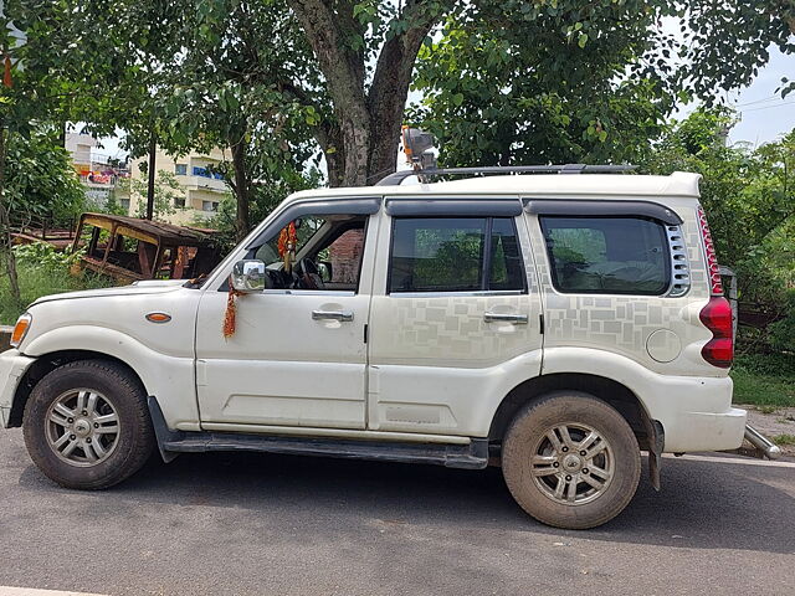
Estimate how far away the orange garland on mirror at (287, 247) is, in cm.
480.9
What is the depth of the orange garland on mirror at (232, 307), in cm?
455.5
